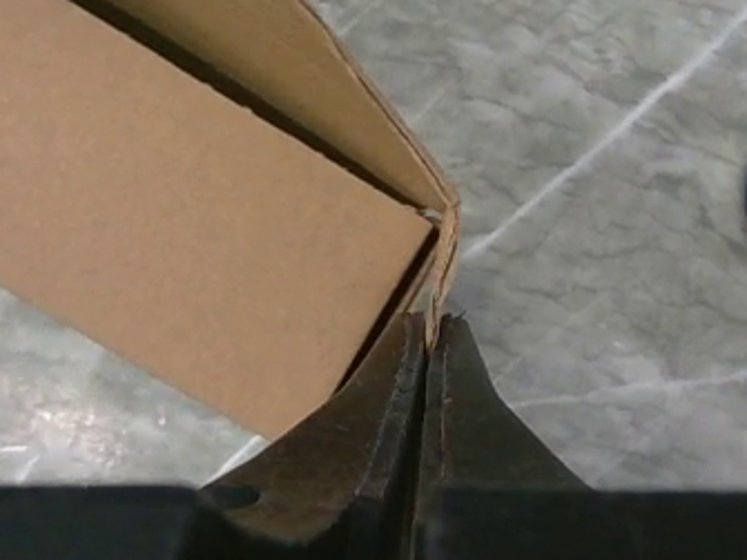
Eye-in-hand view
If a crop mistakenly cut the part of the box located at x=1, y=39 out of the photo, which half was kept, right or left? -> right
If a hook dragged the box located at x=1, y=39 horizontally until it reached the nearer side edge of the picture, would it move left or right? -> left
